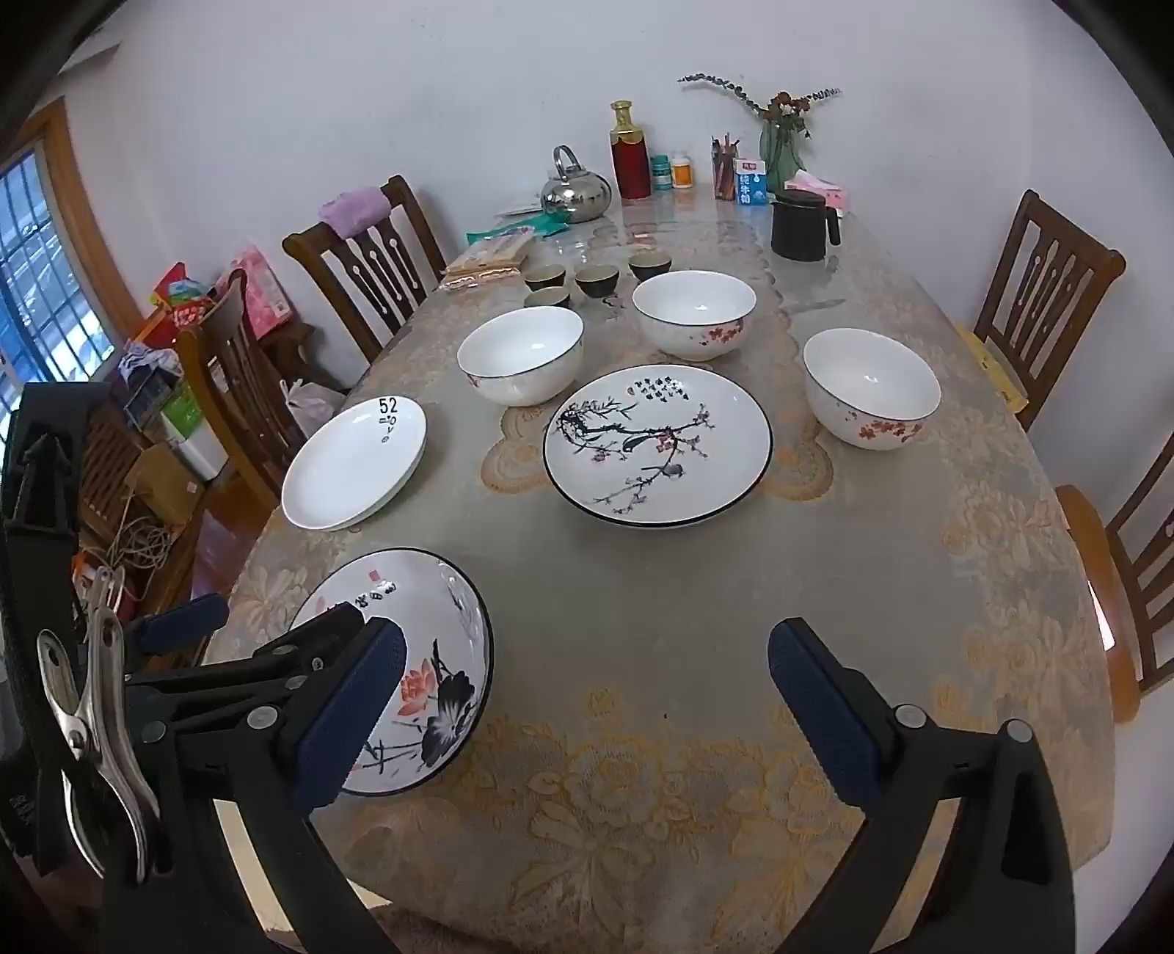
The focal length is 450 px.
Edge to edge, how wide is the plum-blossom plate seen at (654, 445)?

About 178 mm across.

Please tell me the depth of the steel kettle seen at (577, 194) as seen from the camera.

Estimated at 771 mm.

